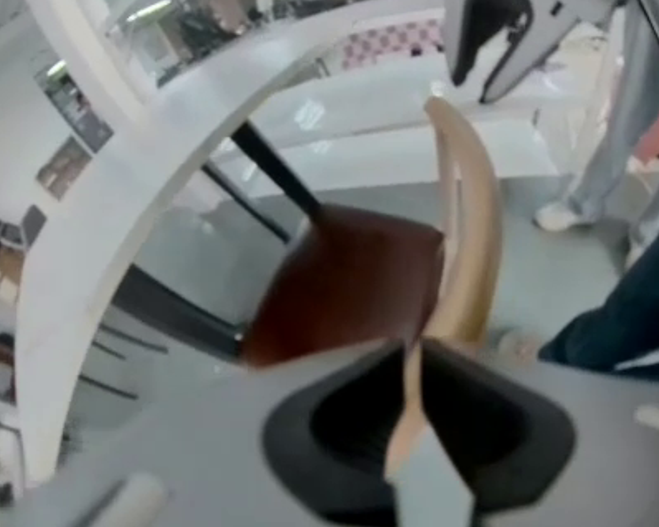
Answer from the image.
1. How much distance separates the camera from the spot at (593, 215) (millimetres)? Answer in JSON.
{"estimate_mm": 572}
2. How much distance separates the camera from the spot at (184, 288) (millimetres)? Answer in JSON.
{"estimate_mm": 1288}
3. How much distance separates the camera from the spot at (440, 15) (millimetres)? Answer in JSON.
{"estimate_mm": 984}
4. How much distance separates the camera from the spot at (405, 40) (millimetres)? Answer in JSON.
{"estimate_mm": 1170}
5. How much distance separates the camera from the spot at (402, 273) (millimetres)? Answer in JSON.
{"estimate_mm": 430}
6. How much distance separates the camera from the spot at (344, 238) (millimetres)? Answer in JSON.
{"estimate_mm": 521}
